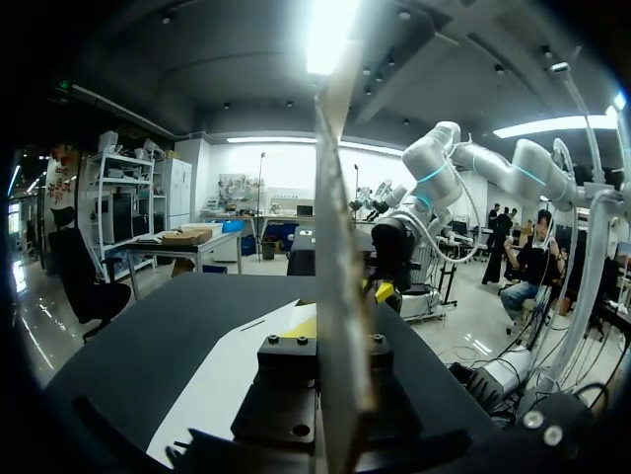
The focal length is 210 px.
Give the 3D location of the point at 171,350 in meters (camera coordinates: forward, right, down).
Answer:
(0.262, -0.279, 0.193)

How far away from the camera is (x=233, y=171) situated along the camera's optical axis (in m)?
4.418

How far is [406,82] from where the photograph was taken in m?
2.097

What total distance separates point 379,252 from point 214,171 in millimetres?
5102

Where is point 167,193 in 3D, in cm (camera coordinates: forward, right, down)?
(285.3, -282.4, -91.3)

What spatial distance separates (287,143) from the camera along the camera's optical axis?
15.157ft

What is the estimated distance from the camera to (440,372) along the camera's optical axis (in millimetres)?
258

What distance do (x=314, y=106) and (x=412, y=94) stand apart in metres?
2.160

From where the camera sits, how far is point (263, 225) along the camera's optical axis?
416.3 cm

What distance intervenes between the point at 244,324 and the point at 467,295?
2857mm

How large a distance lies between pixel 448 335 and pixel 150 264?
13.924ft

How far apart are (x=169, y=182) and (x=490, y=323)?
16.698 ft

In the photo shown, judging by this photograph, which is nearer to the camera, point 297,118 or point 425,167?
point 425,167

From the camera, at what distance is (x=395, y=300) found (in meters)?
1.665

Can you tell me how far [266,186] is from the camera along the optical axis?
15.205ft

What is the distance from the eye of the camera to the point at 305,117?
162.53 inches

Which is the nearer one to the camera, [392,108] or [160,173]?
[160,173]

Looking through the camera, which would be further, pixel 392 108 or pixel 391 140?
pixel 391 140

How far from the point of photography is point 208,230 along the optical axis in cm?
141.7

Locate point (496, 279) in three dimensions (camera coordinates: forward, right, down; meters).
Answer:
(2.335, 2.637, 0.552)

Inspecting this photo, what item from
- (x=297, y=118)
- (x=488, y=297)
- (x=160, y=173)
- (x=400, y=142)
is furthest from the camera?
(x=400, y=142)

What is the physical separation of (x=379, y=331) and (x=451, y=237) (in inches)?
76.48

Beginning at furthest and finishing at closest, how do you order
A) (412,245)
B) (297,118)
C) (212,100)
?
(297,118) > (212,100) > (412,245)
